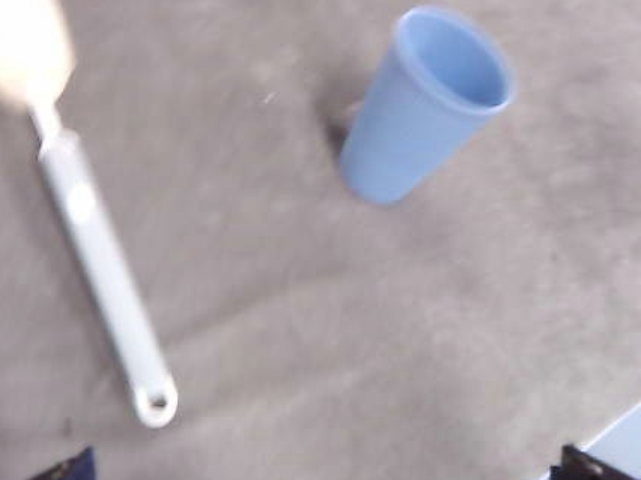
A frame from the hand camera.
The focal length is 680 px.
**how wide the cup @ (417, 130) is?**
Around 6.9 centimetres

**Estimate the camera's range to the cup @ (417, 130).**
Around 41.1 centimetres

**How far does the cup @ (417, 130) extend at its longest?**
Around 12.0 centimetres

